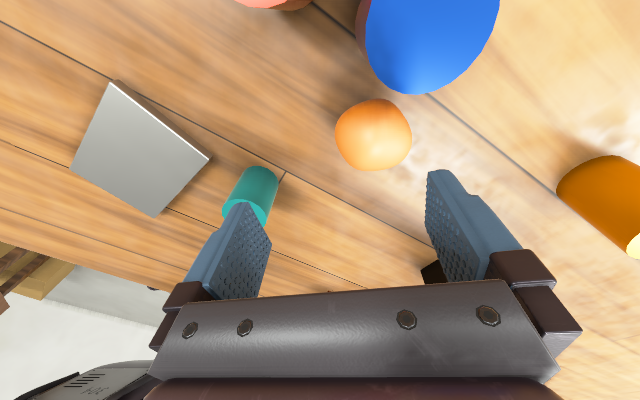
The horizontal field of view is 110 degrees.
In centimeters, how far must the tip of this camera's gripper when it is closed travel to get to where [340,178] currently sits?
13.4

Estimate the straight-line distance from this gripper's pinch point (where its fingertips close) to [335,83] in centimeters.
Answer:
12.9

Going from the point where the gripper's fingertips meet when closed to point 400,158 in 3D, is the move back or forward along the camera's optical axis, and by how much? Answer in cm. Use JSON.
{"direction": "forward", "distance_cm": 5.3}

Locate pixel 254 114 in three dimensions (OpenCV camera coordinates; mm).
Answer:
(-63, -82, 220)

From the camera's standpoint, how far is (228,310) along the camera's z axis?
6.9cm

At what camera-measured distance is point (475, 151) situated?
23.1cm

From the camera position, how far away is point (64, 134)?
0.804 feet

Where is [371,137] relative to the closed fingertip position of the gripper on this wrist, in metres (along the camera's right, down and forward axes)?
(0.027, -0.053, 0.036)

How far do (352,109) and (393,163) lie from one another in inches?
2.14

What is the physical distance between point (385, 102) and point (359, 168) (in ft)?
0.18

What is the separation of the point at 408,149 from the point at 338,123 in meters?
0.06

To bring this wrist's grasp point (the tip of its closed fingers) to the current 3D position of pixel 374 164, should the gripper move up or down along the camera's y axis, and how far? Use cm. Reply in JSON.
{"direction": "up", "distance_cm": 3.6}

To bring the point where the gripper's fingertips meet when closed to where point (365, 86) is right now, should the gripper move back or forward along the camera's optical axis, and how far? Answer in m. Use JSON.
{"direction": "forward", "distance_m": 0.068}

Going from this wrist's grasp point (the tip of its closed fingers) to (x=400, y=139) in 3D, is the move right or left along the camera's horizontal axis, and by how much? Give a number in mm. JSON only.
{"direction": "right", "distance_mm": 51}

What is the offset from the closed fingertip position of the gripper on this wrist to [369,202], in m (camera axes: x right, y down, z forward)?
(0.051, -0.005, 0.149)

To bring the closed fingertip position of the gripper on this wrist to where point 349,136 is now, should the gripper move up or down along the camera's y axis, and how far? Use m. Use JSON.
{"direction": "up", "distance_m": 0.056}

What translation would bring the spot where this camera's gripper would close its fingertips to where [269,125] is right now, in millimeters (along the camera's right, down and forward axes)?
(-60, -81, 95)

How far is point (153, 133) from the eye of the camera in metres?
0.23

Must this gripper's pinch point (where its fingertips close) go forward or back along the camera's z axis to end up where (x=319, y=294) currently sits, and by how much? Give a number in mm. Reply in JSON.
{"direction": "back", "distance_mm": 65}

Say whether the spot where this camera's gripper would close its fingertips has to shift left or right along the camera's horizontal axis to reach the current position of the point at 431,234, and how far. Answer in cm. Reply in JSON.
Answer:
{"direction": "right", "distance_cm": 4.8}
